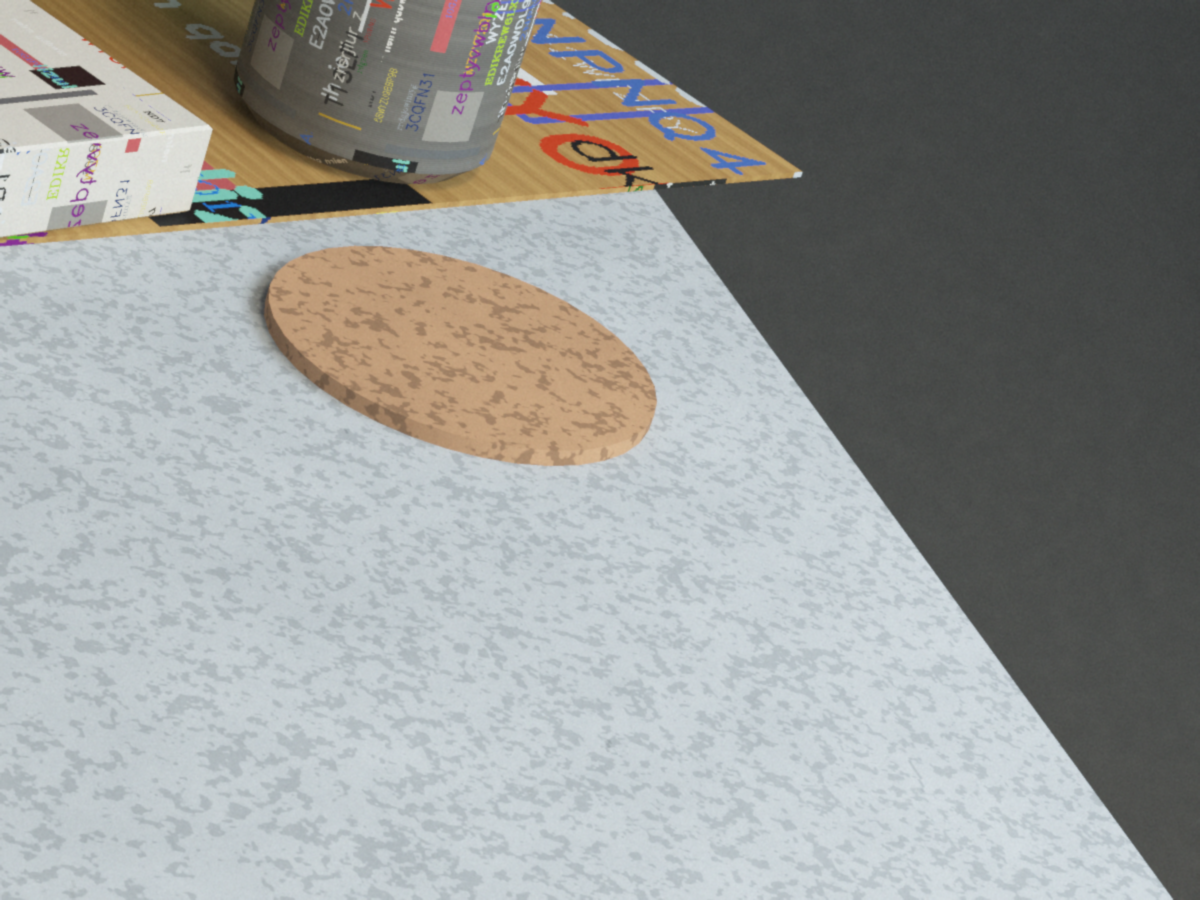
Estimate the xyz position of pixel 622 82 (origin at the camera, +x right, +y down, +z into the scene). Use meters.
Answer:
(0.007, -0.107, 0.948)

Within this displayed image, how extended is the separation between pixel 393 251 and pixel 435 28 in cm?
6.0

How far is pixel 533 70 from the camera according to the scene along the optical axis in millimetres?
933

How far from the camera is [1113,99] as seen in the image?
4284 millimetres

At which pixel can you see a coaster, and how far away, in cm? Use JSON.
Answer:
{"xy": [460, 355], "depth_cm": 74.6}

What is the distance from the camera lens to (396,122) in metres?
0.81

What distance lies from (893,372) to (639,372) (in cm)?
250.3

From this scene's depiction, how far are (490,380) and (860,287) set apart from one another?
106.57 inches

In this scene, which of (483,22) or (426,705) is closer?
(426,705)

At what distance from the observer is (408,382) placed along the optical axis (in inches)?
28.56

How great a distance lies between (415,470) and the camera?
69.9 cm

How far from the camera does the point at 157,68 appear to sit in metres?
0.85

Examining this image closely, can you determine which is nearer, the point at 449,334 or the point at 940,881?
the point at 940,881

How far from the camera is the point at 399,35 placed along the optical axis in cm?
80.2

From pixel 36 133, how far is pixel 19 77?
0.03 meters

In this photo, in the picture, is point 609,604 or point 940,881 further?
point 609,604

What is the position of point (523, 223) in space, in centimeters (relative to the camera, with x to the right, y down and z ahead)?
(-2.0, -5.8, 83.6)

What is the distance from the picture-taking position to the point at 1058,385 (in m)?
3.36
